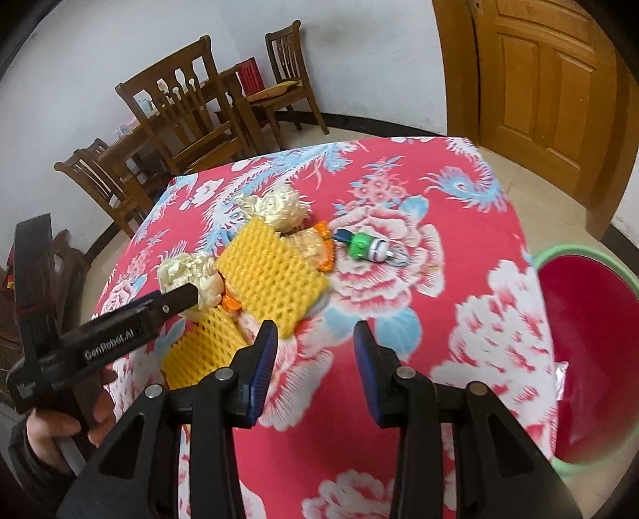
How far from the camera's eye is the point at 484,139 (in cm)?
106.1

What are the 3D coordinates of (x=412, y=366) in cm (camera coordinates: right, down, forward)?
(6.0, 6.5, 13.9)

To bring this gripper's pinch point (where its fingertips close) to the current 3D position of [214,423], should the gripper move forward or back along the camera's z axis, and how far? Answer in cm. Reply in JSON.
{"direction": "back", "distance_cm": 7.6}

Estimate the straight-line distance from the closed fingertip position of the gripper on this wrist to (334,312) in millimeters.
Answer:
51

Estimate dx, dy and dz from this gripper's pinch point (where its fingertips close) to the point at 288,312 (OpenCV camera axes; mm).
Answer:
(-22, -3, 40)

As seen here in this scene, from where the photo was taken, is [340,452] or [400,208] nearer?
[340,452]

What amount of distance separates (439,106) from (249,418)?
4.606ft

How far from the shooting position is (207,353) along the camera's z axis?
0.538ft

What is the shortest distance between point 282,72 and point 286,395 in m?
2.024

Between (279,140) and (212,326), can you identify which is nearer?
(212,326)

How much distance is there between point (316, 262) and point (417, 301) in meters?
0.083

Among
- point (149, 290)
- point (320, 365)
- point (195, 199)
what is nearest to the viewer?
point (320, 365)

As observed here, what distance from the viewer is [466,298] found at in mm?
155

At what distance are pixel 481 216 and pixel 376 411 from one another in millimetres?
208

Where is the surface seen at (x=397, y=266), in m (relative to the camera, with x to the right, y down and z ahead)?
(0.063, 0.001, 0.187)

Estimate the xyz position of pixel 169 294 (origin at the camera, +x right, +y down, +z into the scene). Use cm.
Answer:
(-11.1, 2.2, 16.0)

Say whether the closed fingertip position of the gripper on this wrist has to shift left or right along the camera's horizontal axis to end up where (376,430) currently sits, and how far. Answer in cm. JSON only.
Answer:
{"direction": "right", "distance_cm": 3.4}

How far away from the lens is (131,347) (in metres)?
0.103

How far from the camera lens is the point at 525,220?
0.768m

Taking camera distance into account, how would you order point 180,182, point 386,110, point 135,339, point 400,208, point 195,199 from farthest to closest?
point 386,110, point 180,182, point 195,199, point 400,208, point 135,339

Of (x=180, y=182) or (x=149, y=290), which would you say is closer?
(x=149, y=290)

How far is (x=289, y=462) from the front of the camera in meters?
0.119

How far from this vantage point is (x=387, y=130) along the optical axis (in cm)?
136.2

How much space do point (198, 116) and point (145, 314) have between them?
1.071 metres

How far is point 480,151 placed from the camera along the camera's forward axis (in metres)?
1.108

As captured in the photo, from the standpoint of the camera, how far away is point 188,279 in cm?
19.0
